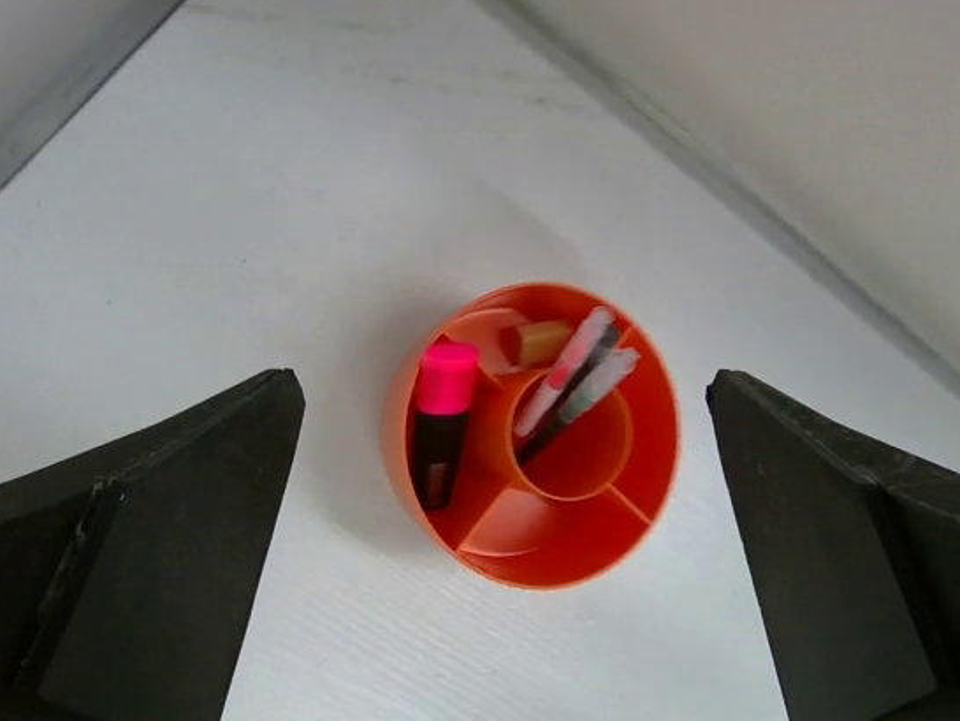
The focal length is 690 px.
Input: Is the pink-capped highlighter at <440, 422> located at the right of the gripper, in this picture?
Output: No.
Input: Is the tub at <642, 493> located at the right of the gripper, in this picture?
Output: Yes.
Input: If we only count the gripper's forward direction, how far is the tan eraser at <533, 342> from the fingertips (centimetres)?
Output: 15.0 centimetres.
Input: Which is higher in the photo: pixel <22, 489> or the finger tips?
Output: The finger tips.
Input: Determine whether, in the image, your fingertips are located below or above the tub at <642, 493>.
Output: Above.
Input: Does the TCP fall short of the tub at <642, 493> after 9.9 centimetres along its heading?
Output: No.
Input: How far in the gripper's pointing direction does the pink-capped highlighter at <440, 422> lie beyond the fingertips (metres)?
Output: 0.083 metres.
